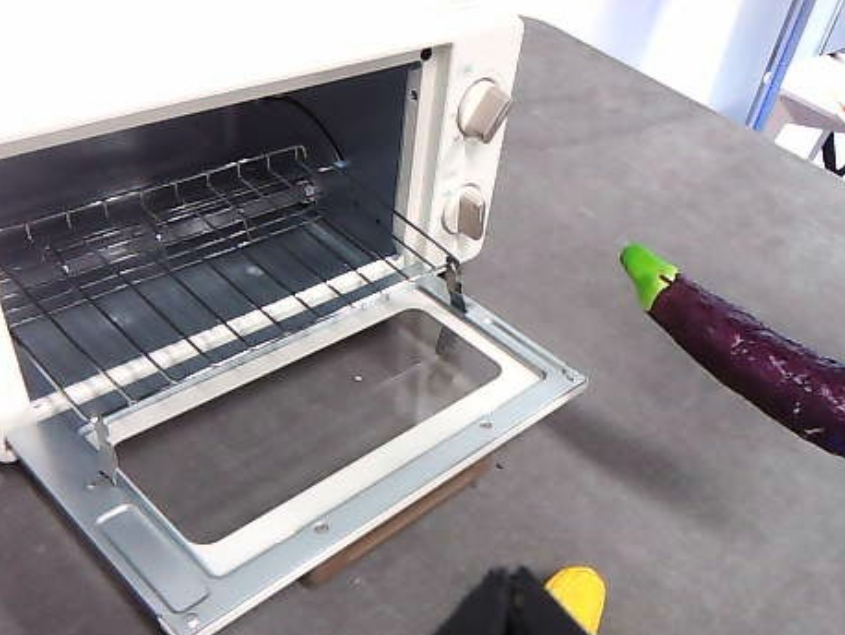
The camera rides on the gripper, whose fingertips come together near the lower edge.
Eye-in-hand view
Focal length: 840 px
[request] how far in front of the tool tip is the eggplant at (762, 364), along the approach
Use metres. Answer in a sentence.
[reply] The fingertips would draw level with the eggplant at (762, 364) after a forward move of 0.276 m.
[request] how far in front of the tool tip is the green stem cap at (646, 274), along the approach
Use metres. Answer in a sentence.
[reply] The fingertips would draw level with the green stem cap at (646, 274) after a forward move of 0.331 m.
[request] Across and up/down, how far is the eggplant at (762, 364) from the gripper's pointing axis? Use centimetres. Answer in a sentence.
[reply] To center the eggplant at (762, 364) on the tool axis, the gripper moves 11.9 cm to the right and 4.0 cm down.
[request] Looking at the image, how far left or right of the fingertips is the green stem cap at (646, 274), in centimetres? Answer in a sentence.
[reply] The side-to-side move that centers the gripper on the green stem cap at (646, 274) is 7.1 cm to the right.
